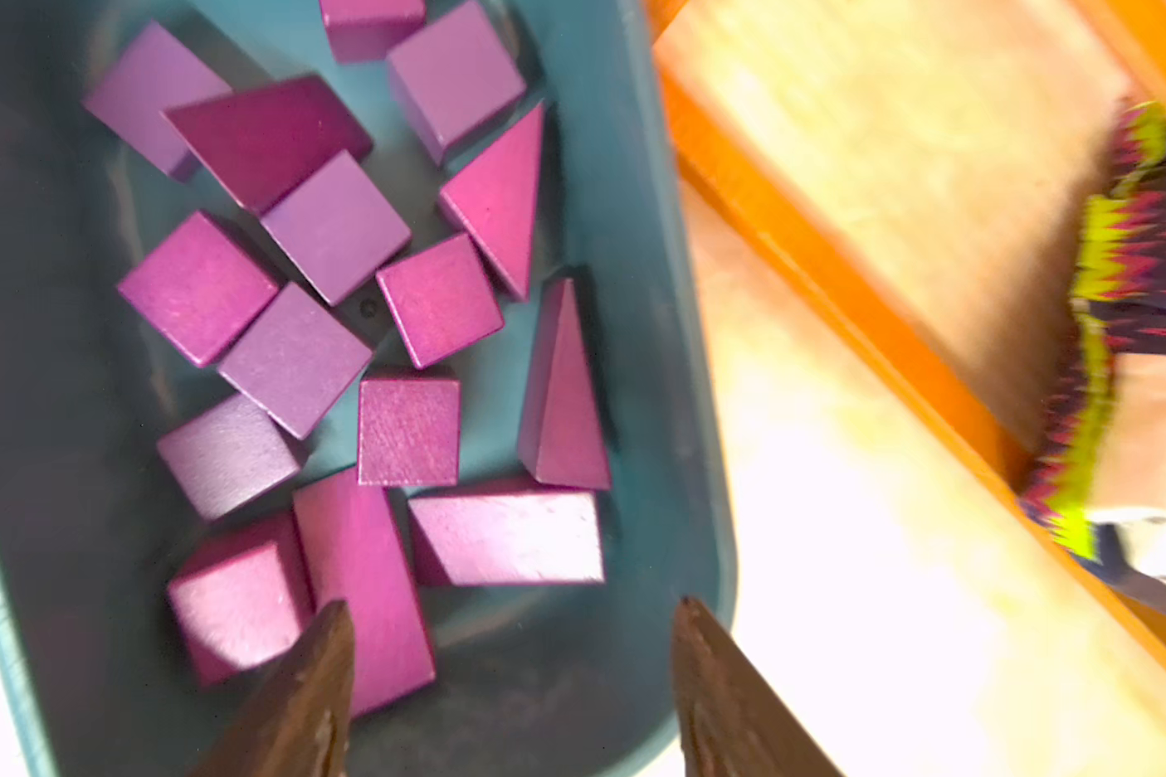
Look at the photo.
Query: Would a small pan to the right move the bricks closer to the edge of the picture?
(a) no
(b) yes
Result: b
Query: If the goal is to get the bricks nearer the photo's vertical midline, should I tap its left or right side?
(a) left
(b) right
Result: a
